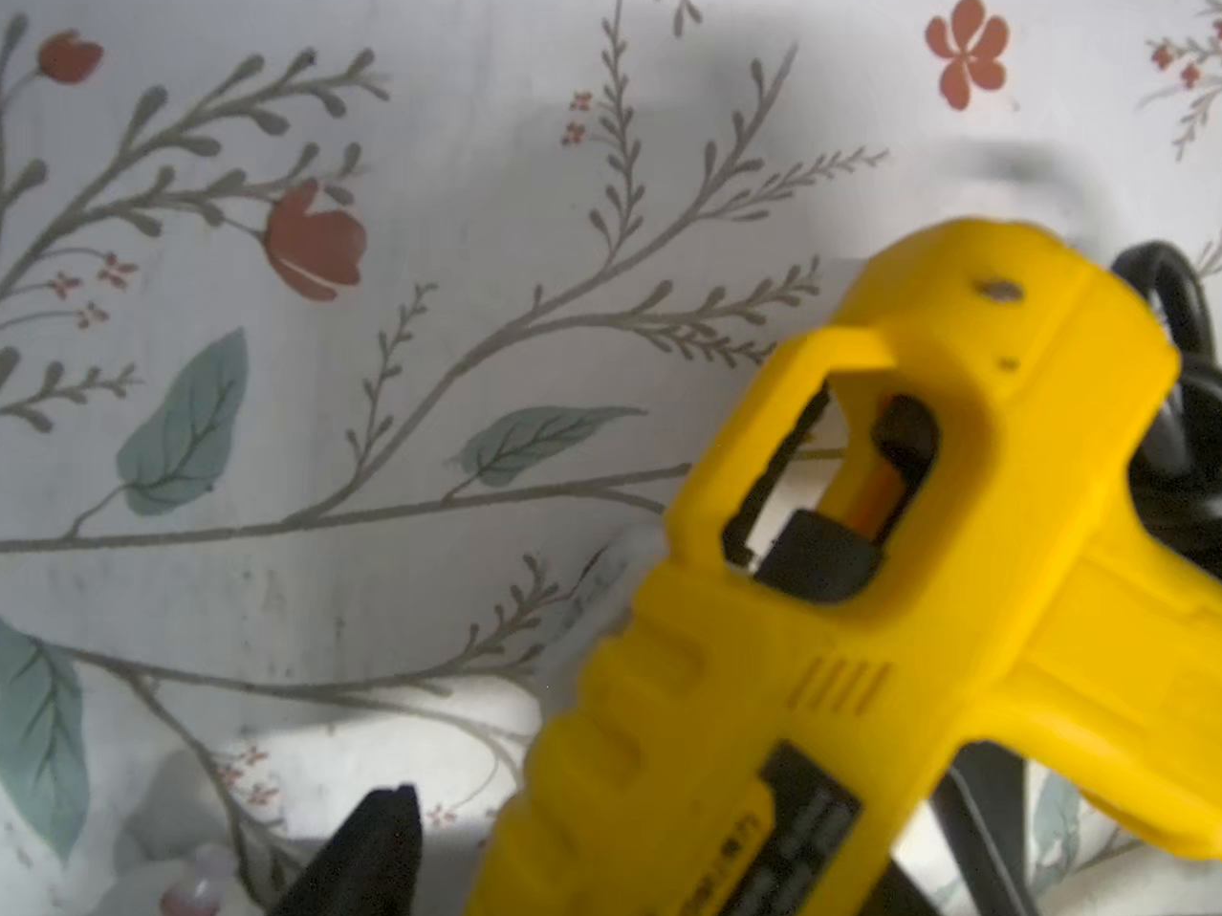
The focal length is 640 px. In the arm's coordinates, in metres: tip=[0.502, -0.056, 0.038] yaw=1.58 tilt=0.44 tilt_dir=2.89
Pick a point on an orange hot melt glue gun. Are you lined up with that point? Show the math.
Orange hot melt glue gun: pixel (749, 752)
Going straight down, the gripper lands at: (578, 744)
Error right in the picture ≈ 0.012 m
Error up in the picture ≈ 0.024 m
Picture right, in the arm's axes = (cos(yaw), sin(yaw)) = (cos(1.58), sin(1.58)) = (-0.009, 1.000)
Picture up, in the arm's axes = (-sin(yaw), cos(yaw)) = (-1.000, -0.009)
Move = error right × picture right + error up × picture up = 0.012 × (-0.009, 1.000) + 0.024 × (-1.000, -0.009) = (-0.024, 0.012) m
Goal = tip + move = (0.502, -0.056) + (-0.024, 0.012) = (0.478, -0.044) m
Distance to move = √((-0.024)² + 0.012²) = 0.027 m
Lined up (within 0.02 m)? 0.027 ≥ 0.02, so no
